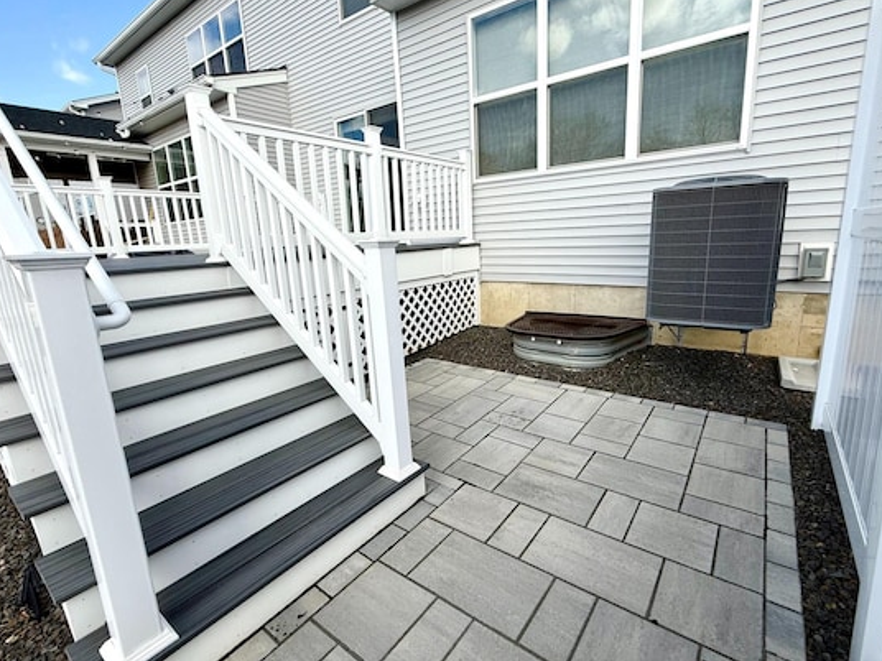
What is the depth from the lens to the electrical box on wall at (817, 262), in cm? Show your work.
Edge pixels: (815, 243), (815, 281)
Real size parallel to the image plane ≈ 28.1 cm
Apparent size = 281 - 243 = 38 px
Focal length ≈ 430 px
Distance = focal length × real size / apparent size = 430 × 28.1 / 38 = 318.0 cm
